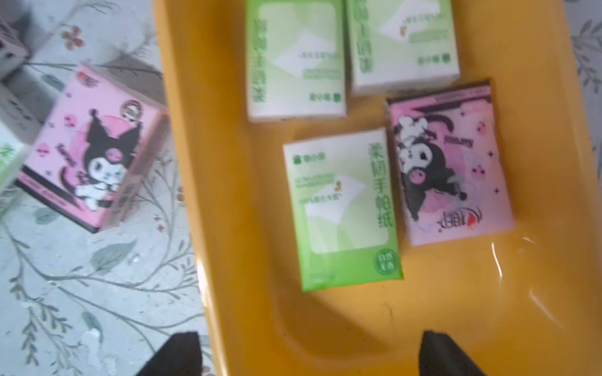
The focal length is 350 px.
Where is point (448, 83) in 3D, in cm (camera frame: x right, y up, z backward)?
(8.0, 5.3, -18.3)

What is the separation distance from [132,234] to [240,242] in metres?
0.08

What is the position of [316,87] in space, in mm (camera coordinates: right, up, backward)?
(8, 48, -173)

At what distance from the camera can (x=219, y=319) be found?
0.490 feet

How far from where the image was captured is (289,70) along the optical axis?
0.570 ft

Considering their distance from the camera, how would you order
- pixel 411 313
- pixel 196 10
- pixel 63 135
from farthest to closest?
pixel 411 313, pixel 63 135, pixel 196 10

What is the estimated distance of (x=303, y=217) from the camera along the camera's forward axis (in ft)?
0.59

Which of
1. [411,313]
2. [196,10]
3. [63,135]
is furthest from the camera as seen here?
[411,313]

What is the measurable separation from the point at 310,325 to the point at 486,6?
0.631 ft

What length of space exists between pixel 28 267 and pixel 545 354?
29.2cm

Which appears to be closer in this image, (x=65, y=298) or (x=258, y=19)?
(x=258, y=19)

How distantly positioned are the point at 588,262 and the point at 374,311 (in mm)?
107

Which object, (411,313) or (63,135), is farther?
(411,313)

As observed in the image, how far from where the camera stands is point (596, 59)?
196 millimetres

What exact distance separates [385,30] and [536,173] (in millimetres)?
101

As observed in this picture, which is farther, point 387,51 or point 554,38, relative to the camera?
point 387,51

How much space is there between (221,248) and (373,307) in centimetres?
10.1

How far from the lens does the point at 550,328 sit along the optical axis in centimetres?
17.7

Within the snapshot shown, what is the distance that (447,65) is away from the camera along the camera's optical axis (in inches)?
6.68

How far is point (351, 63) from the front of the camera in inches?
7.27

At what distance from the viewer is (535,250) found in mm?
184

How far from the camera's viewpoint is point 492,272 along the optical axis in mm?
204

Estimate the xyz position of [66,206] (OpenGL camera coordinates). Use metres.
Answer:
(-0.125, -0.008, -0.190)
